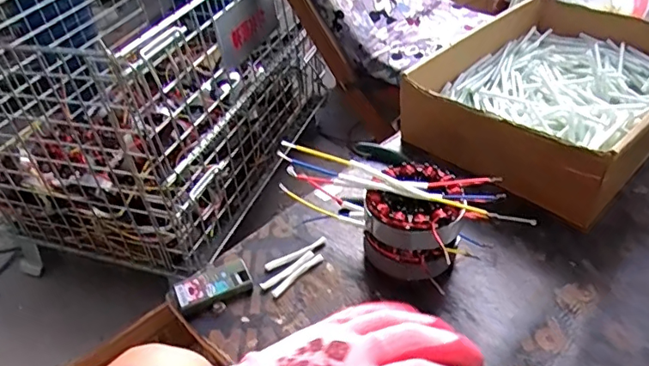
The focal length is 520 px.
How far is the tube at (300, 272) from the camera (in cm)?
48.4
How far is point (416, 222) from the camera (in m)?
0.438
